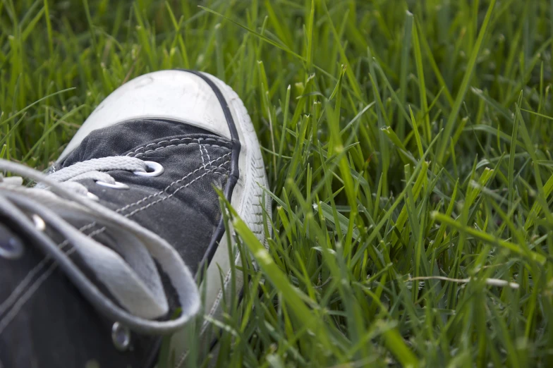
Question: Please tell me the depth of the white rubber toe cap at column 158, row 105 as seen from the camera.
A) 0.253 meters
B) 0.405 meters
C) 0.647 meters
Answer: B)

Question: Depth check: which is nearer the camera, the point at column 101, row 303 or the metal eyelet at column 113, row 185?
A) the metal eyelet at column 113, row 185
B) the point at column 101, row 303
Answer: B)

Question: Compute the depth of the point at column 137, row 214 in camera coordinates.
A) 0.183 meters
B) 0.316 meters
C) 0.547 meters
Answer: B)

